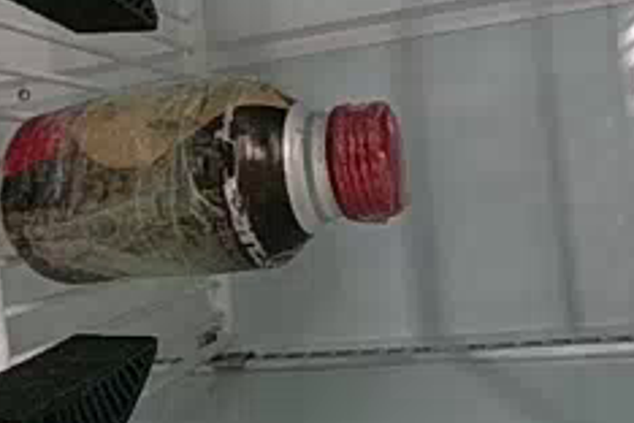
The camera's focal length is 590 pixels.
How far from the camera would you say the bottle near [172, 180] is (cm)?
17.4 centimeters
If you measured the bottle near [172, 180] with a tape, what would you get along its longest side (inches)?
5.1 inches
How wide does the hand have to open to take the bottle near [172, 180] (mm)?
60 millimeters
